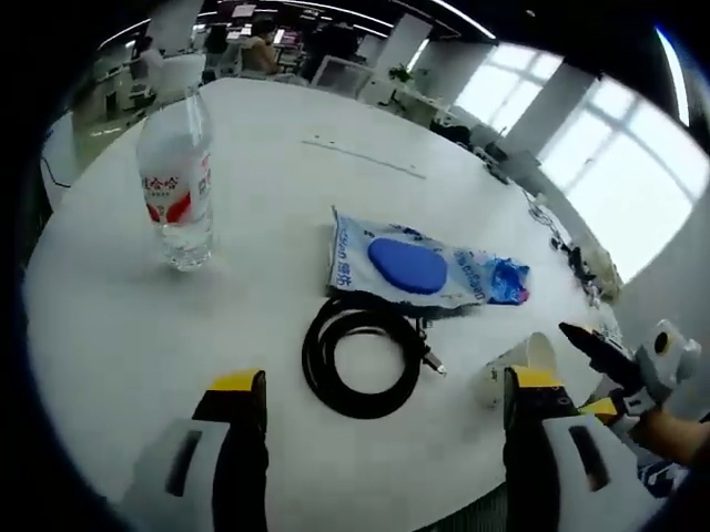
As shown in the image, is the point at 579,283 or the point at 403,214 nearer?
the point at 403,214

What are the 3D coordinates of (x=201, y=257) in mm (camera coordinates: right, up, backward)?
(-159, 14, -168)

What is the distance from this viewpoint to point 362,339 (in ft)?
0.686

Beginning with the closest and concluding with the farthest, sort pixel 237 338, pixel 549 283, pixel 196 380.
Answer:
pixel 196 380
pixel 237 338
pixel 549 283

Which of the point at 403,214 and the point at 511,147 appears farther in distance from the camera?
the point at 511,147

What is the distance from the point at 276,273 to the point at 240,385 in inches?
5.61

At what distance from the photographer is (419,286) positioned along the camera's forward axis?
0.858 ft

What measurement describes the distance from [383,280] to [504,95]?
396.1cm

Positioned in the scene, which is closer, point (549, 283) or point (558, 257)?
point (549, 283)

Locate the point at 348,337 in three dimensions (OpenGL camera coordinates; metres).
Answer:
(-0.026, -0.058, -0.205)

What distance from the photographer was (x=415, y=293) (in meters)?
0.261

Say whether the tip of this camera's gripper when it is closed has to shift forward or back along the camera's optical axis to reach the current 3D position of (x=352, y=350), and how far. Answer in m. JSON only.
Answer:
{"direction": "forward", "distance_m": 0.074}

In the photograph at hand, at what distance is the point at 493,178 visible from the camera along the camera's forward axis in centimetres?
89.1

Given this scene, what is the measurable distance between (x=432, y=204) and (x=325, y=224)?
24.3 cm

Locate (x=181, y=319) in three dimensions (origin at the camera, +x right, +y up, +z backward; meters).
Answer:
(-0.163, -0.039, -0.141)

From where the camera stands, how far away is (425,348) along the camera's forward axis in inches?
8.22

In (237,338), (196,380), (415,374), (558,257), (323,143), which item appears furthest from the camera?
(558,257)

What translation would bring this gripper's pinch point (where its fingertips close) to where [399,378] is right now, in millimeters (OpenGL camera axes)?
(22, -44, -70)

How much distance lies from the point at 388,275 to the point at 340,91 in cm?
191.6

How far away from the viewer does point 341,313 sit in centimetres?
21.4

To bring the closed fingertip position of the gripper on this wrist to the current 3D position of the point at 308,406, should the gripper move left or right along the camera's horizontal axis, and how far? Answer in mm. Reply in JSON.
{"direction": "left", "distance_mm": 50}

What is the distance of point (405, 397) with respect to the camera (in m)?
0.183

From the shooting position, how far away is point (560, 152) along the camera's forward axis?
69.55 inches

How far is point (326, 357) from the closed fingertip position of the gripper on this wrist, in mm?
68

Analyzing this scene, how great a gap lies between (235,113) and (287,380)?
0.564m

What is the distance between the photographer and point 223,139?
30.0 centimetres

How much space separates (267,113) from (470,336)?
61.8 centimetres
